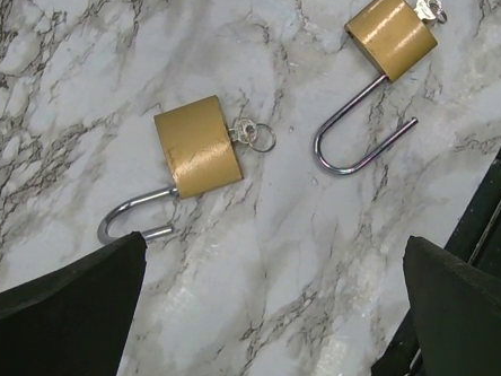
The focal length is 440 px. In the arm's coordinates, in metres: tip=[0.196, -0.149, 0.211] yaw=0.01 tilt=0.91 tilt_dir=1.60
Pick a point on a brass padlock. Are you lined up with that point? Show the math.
Brass padlock: at (195, 137)
Where the gripper would land if it went straight down: (290, 226)
Offset right in the image ≈ -0.069 m
Offset up in the image ≈ 0.067 m
Image right, in the arm's axes = (cos(yaw), sin(yaw)) = (cos(0.01), sin(0.01)) = (1.000, 0.010)
Image up, in the arm's axes = (-sin(yaw), cos(yaw)) = (-0.010, 1.000)
Move = offset right × image right + offset up × image up = -0.069 × (1.000, 0.010) + 0.067 × (-0.010, 1.000) = (-0.070, 0.066) m
Target = tip + move = (0.196, -0.149) + (-0.070, 0.066) = (0.126, -0.083) m
Distance to move = √((-0.070)² + 0.066²) = 0.096 m
Lined up (within 0.02 m)? 0.096 ≥ 0.02, so no
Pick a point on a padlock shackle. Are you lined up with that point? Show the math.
Padlock shackle: at (341, 171)
Where the gripper would land if it went straight down: (290, 226)
Offset right in the image ≈ 0.039 m
Offset up in the image ≈ 0.043 m
Image right, in the arm's axes = (cos(yaw), sin(yaw)) = (cos(0.01), sin(0.01)) = (1.000, 0.010)
Image up, in the arm's axes = (-sin(yaw), cos(yaw)) = (-0.010, 1.000)
Move = offset right × image right + offset up × image up = 0.039 × (1.000, 0.010) + 0.043 × (-0.010, 1.000) = (0.039, 0.043) m
Target = tip + move = (0.196, -0.149) + (0.039, 0.043) = (0.235, -0.106) m
Distance to move = √(0.039² + 0.043²) = 0.058 m
Lined up (within 0.02 m)? 0.058 ≥ 0.02, so no
